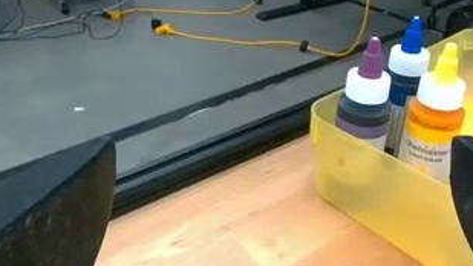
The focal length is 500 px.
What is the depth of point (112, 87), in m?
2.229
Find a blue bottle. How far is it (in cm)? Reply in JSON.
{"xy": [407, 68], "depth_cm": 34.2}
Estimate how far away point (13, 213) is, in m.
0.069
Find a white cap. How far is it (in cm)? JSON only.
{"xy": [366, 90], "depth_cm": 30.9}
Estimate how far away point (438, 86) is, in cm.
30.3
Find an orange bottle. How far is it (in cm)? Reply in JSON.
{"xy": [435, 113], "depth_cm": 30.2}
